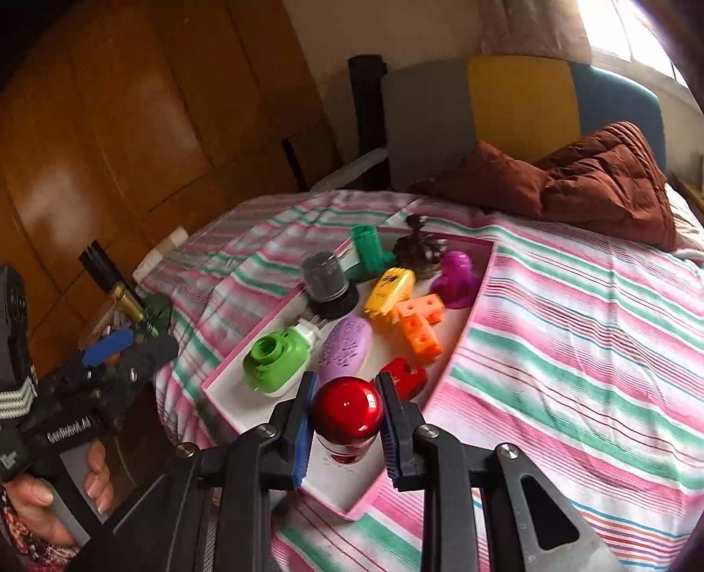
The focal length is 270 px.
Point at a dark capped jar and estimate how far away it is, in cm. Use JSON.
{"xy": [327, 281], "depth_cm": 27.4}
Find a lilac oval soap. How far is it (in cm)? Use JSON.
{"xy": [346, 347], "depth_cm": 22.1}
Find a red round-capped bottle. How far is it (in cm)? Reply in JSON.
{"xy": [348, 407], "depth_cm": 9.3}
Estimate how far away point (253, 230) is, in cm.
57.6
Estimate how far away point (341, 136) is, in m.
1.342
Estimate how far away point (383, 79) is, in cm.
81.0
